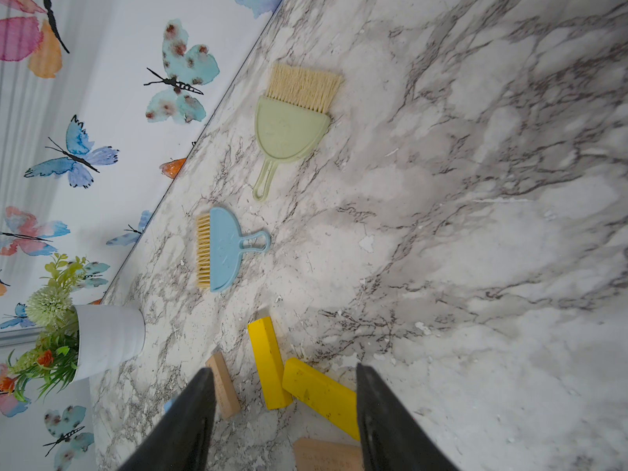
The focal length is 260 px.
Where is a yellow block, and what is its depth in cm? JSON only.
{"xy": [329, 398], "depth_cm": 25.3}
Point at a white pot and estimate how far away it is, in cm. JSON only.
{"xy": [112, 326], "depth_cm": 49.1}
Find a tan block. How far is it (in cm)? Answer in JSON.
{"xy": [227, 399], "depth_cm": 34.7}
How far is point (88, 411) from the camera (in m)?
0.767
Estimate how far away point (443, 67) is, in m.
0.222
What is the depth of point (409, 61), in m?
0.241
